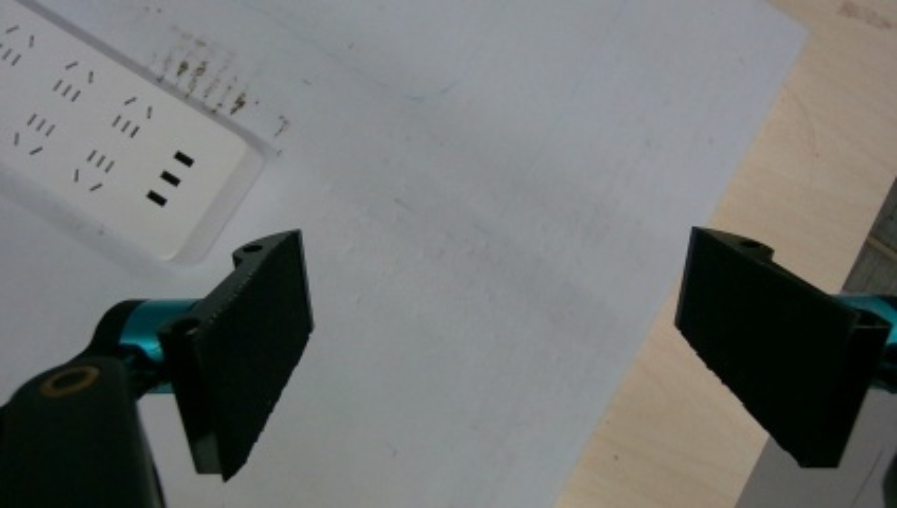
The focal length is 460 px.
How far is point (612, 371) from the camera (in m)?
0.298
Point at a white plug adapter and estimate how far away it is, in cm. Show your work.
Position in the image: (104, 140)
Edge pixels: (59, 197), (138, 76)
Apparent size = √((138 − 59)² + (197 − 76)²) = 145 px
Real size ≈ 8.5 cm
Distance = focal length × real size ÷ apparent size = 460 × 8.5 ÷ 145 = 27.0 cm
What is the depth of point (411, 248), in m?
0.301
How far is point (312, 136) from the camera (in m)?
0.306
